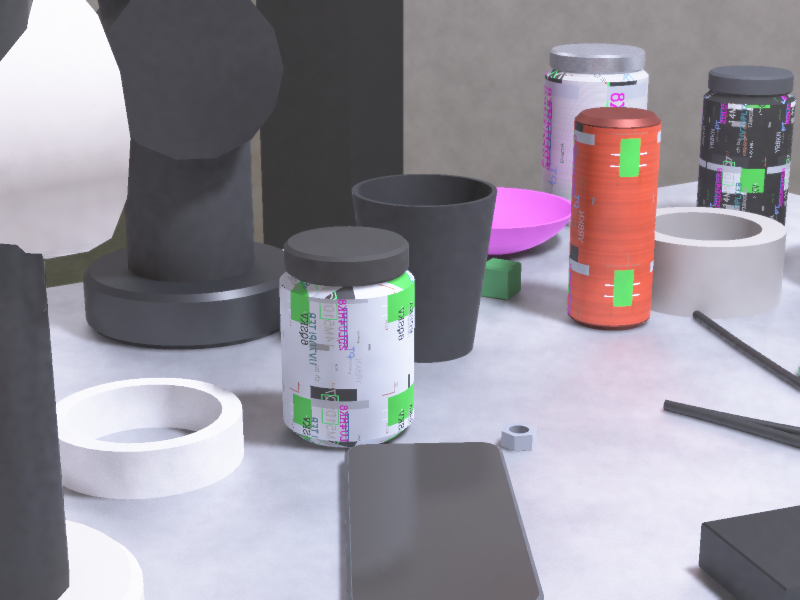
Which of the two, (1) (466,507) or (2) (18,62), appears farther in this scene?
(1) (466,507)

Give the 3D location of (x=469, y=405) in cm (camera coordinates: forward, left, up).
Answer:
(75.4, -3.8, -5.7)

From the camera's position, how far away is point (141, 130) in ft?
2.629

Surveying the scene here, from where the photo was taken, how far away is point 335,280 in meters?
0.670

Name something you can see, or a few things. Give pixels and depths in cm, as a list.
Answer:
- can (613, 217): 84.6 cm
- nut (518, 437): 69.2 cm

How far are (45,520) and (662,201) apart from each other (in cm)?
82.3

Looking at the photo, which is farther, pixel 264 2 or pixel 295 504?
pixel 264 2

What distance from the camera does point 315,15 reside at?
2423mm

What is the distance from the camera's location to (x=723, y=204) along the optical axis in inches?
40.89

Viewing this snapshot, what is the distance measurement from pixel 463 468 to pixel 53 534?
0.231 metres

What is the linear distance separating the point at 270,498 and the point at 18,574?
0.190 m

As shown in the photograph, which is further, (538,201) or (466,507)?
(538,201)

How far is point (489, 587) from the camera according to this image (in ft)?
1.801

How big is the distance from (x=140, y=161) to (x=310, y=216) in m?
1.725

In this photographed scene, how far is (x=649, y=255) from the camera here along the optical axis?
0.864m

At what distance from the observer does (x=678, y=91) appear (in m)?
3.348

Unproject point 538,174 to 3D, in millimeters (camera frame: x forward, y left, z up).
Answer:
(3497, -349, 317)

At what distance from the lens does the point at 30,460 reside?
0.463 metres
